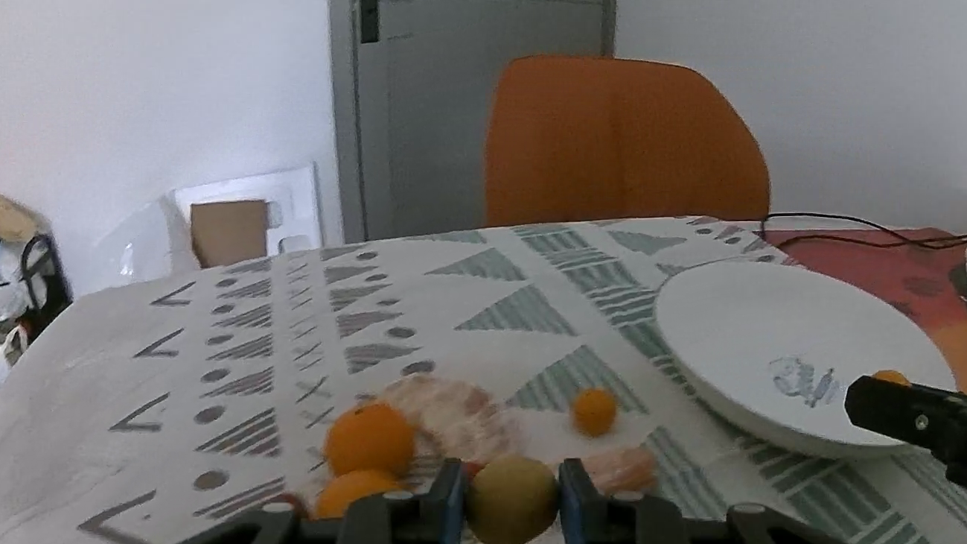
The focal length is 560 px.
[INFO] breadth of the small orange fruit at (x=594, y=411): 2.5 cm.
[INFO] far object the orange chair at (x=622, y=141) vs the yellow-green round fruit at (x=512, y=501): The orange chair.
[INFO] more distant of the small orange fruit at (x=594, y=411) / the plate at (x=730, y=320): The plate.
